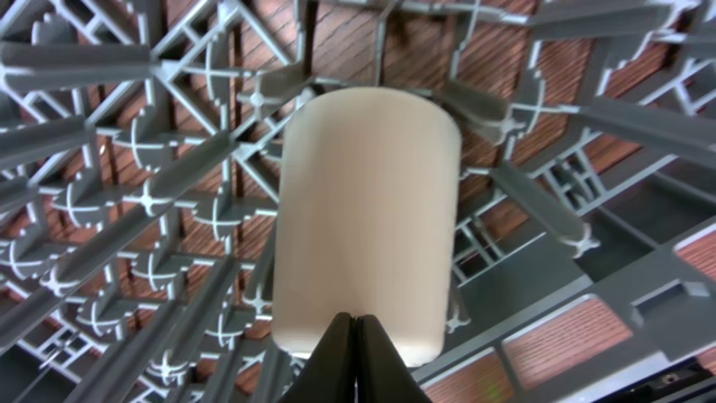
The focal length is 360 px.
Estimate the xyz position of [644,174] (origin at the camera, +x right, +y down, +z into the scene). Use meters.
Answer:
(0.157, -0.014, 0.194)

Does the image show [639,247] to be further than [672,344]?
Yes

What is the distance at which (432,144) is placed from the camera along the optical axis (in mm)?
122

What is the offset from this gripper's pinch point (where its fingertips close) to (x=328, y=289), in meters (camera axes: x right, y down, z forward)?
(-0.008, -0.009, 0.011)

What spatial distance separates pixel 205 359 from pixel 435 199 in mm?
220

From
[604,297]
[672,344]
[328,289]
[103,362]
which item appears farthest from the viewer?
[103,362]

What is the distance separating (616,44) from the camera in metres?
0.17

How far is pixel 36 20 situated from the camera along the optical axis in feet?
0.56

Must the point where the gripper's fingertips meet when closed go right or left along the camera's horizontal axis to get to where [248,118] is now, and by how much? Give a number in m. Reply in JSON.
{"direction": "left", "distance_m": 0.054}

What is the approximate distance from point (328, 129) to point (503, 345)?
0.450 ft

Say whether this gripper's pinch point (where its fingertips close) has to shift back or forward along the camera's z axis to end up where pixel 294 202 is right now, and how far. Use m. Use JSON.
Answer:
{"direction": "forward", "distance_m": 0.026}

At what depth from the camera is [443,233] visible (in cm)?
12.2

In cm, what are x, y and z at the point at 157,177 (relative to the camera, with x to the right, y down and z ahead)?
(-6.7, -0.7, 12.2)

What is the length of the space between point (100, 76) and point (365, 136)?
10.5 centimetres

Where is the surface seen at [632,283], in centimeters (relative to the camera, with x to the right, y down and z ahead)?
(12.2, 3.7, 15.7)

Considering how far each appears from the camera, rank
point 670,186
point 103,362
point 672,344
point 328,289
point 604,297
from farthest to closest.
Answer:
point 103,362 → point 670,186 → point 604,297 → point 672,344 → point 328,289

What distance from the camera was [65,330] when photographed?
0.24 meters

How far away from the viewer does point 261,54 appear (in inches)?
6.90

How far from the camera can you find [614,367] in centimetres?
13.8

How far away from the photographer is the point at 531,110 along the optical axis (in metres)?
0.17

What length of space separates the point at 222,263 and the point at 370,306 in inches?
5.26

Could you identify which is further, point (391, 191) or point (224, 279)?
point (224, 279)

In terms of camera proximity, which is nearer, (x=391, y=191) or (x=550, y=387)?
(x=391, y=191)

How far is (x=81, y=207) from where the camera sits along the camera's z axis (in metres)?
0.18

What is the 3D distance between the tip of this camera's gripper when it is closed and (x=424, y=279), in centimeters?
2.9

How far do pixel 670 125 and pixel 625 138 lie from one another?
25mm

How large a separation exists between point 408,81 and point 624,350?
14.9cm
